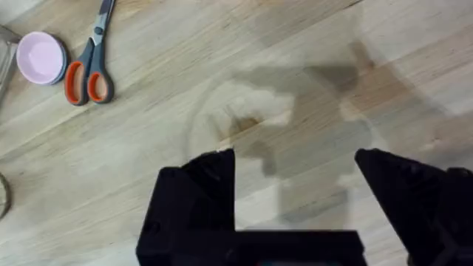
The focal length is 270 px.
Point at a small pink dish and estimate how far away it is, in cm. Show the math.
Location: (42, 57)
Edges: (34, 83), (49, 34)
Apparent size = √((49 - 34)² + (83 - 34)²) = 51 px
Actual size ≈ 7.9 cm
Depth = focal length × actual size / apparent size = 270 × 7.9 / 51 = 41.8 cm
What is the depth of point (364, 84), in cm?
36.6
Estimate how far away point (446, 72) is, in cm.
34.9
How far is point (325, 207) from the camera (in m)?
0.391
